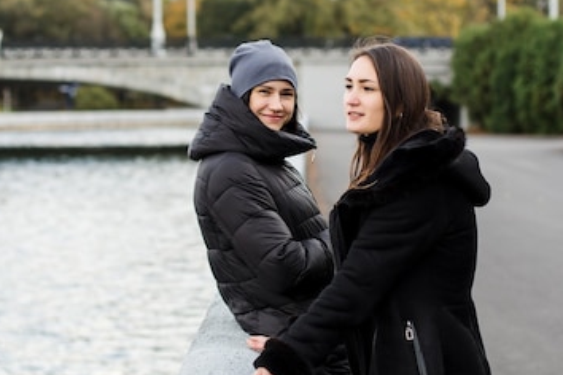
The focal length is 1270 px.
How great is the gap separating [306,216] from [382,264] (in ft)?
3.39

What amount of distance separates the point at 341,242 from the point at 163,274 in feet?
44.6

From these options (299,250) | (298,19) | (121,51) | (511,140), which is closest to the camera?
(299,250)

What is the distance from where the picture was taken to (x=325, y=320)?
336cm

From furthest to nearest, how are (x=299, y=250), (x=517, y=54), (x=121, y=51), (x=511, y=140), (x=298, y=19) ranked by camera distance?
(x=298, y=19), (x=121, y=51), (x=517, y=54), (x=511, y=140), (x=299, y=250)

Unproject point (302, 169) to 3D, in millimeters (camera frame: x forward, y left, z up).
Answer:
(16055, -270, 231)

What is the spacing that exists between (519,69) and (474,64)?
5.48 metres

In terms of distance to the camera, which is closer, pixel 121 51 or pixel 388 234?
pixel 388 234

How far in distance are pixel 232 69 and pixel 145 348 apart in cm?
849

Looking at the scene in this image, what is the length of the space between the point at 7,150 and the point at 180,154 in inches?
294

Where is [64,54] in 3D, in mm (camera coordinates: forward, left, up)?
(53194, 9164, 5610)

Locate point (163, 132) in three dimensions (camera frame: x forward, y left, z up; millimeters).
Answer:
(63290, 5920, 2743)

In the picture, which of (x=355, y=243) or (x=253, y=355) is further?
(x=253, y=355)

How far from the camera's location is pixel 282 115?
4191 millimetres

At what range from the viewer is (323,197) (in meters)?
19.2

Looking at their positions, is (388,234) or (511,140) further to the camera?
(511,140)

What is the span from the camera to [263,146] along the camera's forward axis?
4.12 meters

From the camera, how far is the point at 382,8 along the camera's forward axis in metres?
77.2

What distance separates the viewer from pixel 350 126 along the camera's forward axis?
356 cm

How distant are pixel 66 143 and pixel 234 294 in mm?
48280

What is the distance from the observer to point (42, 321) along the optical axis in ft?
45.6

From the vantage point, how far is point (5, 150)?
4679 centimetres
